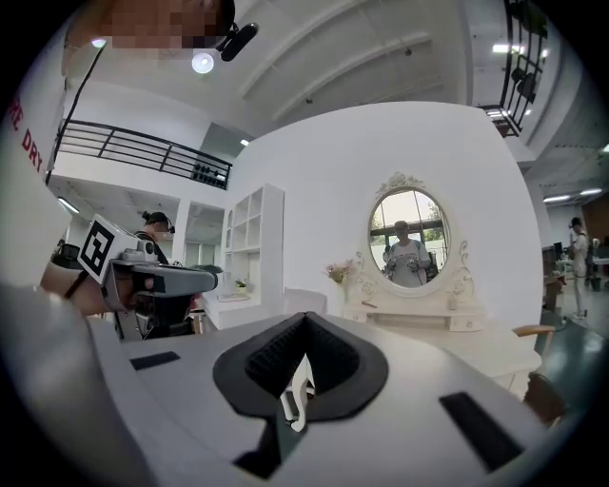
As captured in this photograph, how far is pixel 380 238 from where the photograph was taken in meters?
0.837

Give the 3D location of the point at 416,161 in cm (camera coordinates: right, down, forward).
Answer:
(68.7, -50.3, 69.4)

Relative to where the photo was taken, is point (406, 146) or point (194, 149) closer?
point (406, 146)

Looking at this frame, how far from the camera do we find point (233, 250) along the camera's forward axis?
1.661 metres

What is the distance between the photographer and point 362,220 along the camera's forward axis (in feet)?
2.971

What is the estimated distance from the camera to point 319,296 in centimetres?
105.7

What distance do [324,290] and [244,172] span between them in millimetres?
2724

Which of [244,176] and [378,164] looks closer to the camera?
[378,164]

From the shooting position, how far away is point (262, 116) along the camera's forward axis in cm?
402.4

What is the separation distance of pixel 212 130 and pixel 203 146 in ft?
2.498

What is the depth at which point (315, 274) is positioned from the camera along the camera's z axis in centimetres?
111.3

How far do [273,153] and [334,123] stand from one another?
103.9 cm

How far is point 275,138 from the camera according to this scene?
6.478 feet

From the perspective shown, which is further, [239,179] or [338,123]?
[239,179]

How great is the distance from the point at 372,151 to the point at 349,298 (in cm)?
105.2

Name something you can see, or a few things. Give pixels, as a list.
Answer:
- oval mirror (406,238)

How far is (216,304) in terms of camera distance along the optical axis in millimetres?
1068

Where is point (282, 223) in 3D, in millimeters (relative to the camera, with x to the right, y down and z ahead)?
(-248, -199, 1487)
